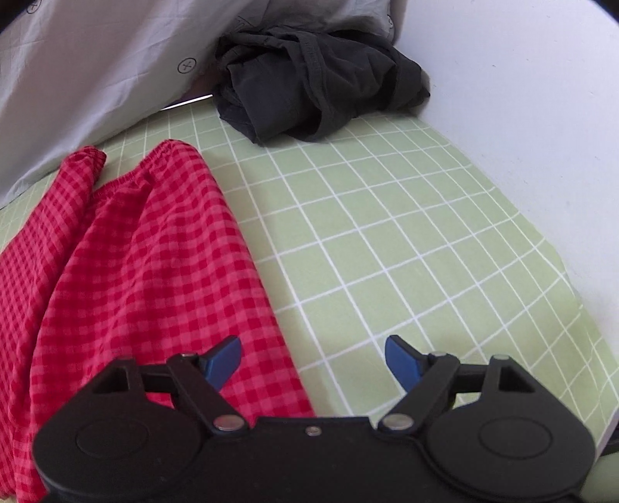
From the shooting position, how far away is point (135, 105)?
31.0 centimetres

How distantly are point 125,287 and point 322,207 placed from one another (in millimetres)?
191

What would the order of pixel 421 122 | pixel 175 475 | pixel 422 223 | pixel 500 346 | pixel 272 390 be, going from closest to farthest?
pixel 175 475 < pixel 272 390 < pixel 500 346 < pixel 422 223 < pixel 421 122

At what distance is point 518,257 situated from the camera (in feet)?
0.806

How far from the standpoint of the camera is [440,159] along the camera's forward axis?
0.323 meters

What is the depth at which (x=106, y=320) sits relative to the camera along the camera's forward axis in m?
0.181

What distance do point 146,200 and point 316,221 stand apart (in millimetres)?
169

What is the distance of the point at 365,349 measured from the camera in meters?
0.198

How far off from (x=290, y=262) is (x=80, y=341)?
0.191m

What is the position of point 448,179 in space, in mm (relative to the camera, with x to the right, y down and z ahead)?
(155, -105, 303)

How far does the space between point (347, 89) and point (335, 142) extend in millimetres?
71

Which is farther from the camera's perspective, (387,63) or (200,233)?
(387,63)

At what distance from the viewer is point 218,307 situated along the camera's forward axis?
0.634ft

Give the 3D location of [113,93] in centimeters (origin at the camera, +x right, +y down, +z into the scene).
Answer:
(-29.0, -24.9, 27.7)

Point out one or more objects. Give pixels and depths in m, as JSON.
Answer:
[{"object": "red checked shorts", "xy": [128, 279], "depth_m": 0.201}]

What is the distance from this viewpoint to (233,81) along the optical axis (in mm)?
304

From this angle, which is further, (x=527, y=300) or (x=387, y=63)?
(x=387, y=63)

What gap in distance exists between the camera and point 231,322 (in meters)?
0.187
